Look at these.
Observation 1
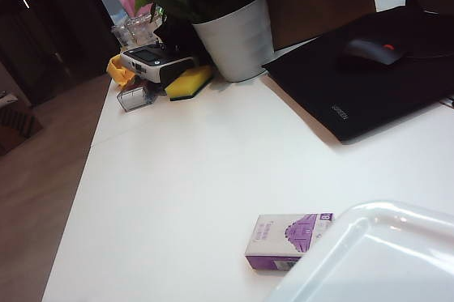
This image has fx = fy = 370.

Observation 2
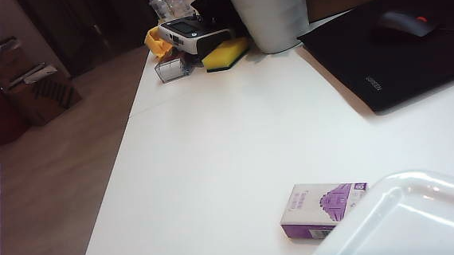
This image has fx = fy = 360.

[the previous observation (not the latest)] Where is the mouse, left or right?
Right
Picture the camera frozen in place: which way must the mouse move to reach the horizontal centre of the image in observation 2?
Left
